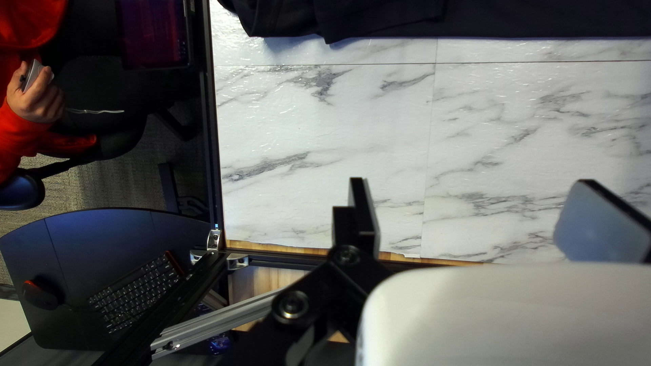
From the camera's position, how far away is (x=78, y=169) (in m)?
1.597

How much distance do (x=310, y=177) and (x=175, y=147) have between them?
3.734 ft

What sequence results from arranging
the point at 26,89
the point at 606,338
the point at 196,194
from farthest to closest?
the point at 196,194, the point at 26,89, the point at 606,338

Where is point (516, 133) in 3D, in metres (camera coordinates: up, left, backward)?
(0.067, -0.263, -0.468)

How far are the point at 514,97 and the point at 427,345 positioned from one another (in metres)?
0.477

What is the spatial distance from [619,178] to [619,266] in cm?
50.0

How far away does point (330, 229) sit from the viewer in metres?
0.545

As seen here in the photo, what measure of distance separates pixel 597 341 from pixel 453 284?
0.98 inches

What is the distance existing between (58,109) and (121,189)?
1.011 m

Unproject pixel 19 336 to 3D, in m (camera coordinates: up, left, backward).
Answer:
(-0.458, 0.894, -1.080)

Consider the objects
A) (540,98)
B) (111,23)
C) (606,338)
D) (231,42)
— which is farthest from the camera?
(111,23)

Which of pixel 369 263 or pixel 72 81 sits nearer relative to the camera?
pixel 369 263

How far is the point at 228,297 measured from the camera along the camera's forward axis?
61.3 centimetres

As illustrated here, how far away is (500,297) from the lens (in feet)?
0.237

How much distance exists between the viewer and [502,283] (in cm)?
7.6

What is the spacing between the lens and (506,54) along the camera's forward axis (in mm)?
446

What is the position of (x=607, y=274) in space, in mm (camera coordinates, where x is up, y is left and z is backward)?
(-20, -64, -78)

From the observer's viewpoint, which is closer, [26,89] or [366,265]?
[366,265]

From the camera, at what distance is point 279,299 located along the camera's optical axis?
0.316 ft

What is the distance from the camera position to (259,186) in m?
0.547

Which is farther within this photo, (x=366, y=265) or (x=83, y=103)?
(x=83, y=103)

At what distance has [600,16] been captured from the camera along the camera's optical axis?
413 millimetres
